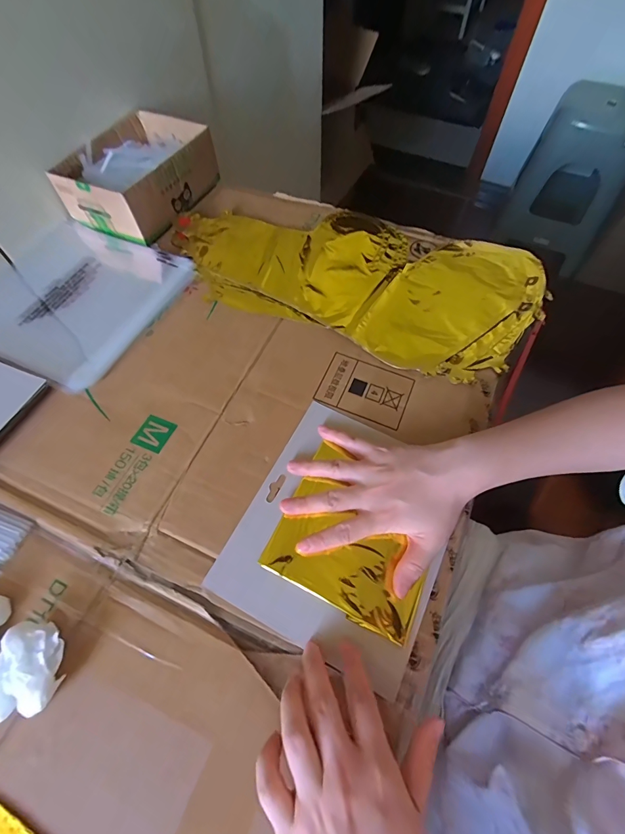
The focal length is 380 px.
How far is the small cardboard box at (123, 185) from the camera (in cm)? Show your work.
Opposite edges: (73, 220), (207, 126)
Real span ~ 22.6 cm
Span in pixels = sqrt((207 - 73)**2 + (220 - 126)**2) = 164 px
Depth = focal length * real span / span in pixels = 380 * 22.6 / 164 = 52.4 cm
